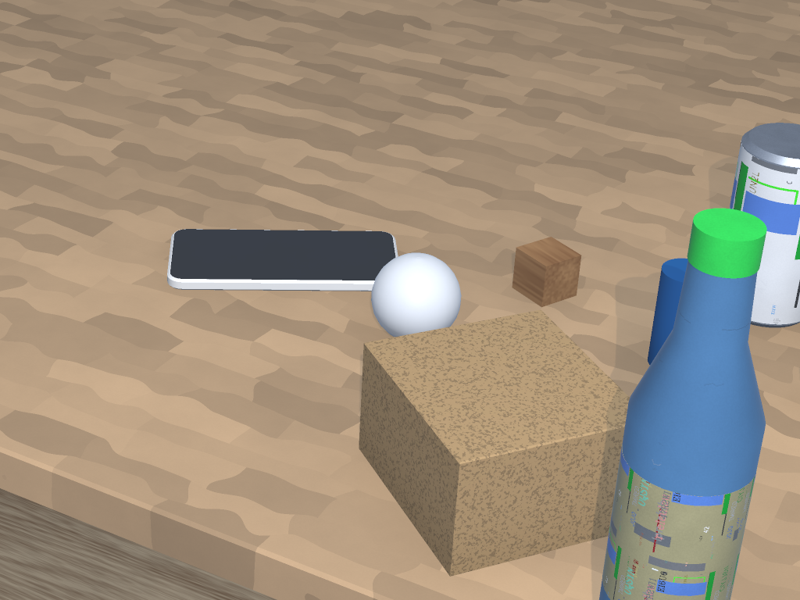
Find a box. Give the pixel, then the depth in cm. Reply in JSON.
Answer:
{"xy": [493, 437], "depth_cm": 77.5}

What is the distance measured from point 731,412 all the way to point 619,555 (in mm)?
94

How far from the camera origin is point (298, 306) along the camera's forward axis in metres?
1.021

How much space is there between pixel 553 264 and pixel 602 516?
9.83 inches

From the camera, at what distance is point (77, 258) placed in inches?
41.80

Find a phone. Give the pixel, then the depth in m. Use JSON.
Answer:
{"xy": [278, 259], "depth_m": 1.058}

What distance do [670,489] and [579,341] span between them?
335 mm

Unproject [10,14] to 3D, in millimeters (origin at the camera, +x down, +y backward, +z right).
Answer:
(-270, -1471, -368)

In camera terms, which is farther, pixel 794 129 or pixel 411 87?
pixel 411 87

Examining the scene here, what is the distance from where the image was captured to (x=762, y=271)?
1007 millimetres

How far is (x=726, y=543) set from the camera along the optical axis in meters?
0.688

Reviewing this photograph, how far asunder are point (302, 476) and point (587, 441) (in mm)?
168

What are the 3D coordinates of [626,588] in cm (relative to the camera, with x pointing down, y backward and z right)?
(13.1, -70.8, 10.3)

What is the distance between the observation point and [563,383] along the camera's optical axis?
0.823 m

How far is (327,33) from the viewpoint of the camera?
1.469 meters

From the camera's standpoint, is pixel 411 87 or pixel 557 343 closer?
pixel 557 343

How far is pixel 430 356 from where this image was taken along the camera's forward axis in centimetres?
83.9

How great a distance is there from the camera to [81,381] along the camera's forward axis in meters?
0.930

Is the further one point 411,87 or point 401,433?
point 411,87
